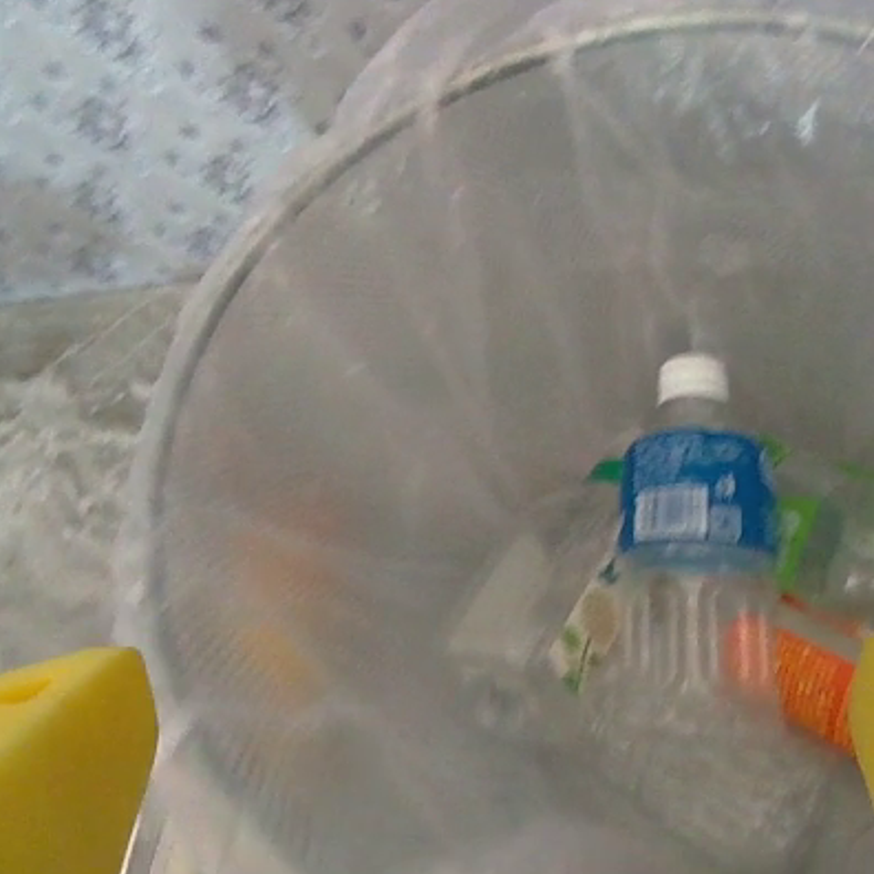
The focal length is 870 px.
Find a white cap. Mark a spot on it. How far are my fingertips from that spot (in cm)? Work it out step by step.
Where the fingertips would meet: at (502, 682), depth: about 9.3 cm
White cap: at (694, 376), depth: about 38.6 cm
Forward = object depth - fingertip depth = 38.6 - 9.3 = 29.3 cm
Right of the fingertips: about 8.9 cm
Down from the fingertips: about -2.6 cm
Straight-line distance = sqrt(forward^2 + right^2 + down^2) = sqrt(29.3^2 + 8.9^2 + (-2.6)^2) = 30.7 cm
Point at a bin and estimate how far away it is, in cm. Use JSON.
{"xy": [601, 168], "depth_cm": 31.5}
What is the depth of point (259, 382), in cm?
27.0
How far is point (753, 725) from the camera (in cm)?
35.9
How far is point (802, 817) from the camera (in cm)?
34.4
